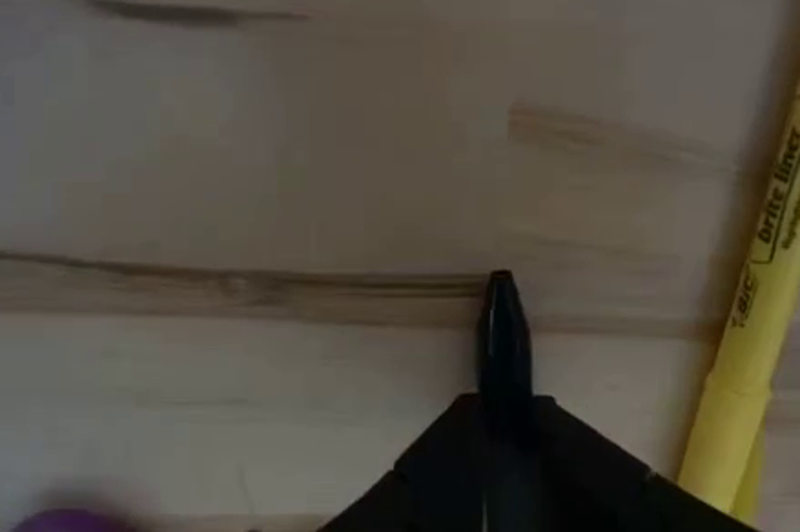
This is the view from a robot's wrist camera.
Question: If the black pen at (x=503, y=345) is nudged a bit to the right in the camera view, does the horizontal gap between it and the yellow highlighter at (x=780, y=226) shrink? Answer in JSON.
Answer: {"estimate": "yes"}

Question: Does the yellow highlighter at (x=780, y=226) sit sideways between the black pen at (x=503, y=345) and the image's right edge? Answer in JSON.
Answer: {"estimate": "yes"}

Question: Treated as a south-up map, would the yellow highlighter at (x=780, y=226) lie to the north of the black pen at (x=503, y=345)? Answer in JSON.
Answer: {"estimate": "no"}

